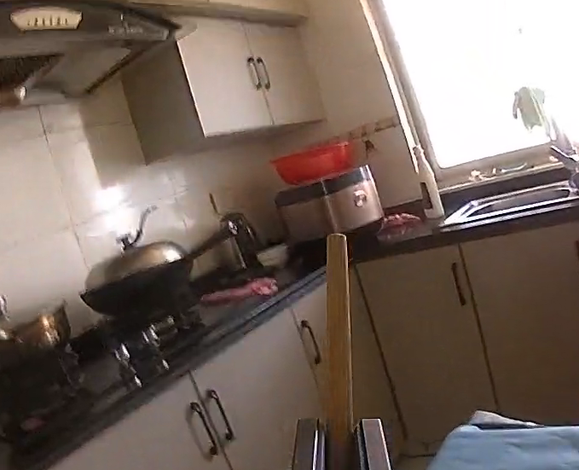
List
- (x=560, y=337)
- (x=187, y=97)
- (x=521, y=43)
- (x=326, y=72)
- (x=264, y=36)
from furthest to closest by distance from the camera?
(x=326, y=72)
(x=264, y=36)
(x=521, y=43)
(x=187, y=97)
(x=560, y=337)

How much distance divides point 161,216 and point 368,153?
34.74 inches

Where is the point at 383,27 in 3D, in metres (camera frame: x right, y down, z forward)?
(0.375, -0.876, 2.053)

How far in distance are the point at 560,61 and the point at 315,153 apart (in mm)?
1006

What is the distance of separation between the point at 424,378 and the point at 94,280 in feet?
3.51

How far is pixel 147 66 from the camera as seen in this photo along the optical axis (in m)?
1.67

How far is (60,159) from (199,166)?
1.993 ft

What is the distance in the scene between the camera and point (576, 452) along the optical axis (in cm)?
42.9

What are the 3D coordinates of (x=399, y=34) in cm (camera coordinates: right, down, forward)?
(44.3, -85.0, 205.4)

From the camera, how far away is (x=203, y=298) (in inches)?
59.94

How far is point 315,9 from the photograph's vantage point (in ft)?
6.88

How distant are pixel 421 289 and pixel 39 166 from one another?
1.22 meters

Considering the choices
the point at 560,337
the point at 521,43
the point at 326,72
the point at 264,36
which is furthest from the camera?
the point at 326,72

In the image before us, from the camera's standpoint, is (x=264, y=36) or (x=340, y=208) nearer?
(x=340, y=208)

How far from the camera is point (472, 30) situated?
6.164ft

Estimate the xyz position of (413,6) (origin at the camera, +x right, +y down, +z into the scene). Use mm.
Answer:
(490, -960, 1989)

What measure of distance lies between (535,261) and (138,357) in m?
1.06

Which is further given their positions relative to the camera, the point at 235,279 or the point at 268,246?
the point at 268,246

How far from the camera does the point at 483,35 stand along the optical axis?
73.07 inches

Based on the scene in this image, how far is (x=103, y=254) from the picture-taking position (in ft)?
5.17

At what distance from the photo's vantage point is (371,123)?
2.10 m

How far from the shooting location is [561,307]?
4.318 feet

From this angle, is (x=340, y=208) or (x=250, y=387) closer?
(x=250, y=387)
